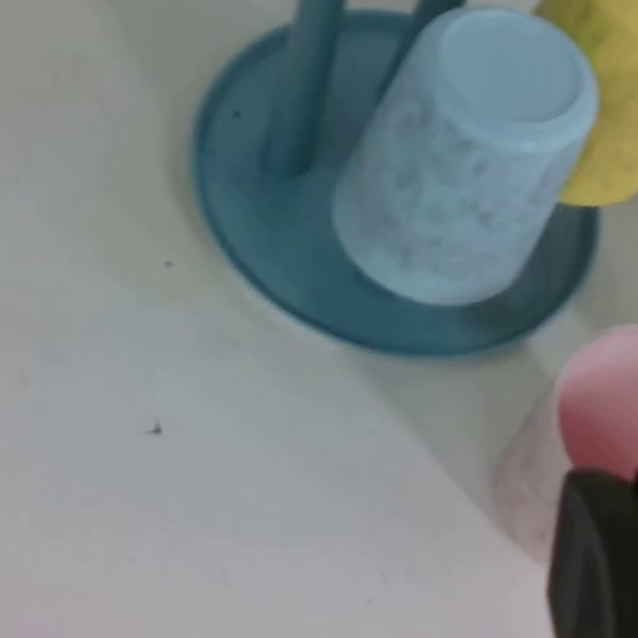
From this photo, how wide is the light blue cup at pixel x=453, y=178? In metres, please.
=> 0.066 metres
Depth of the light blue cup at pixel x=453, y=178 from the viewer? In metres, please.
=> 0.297 metres
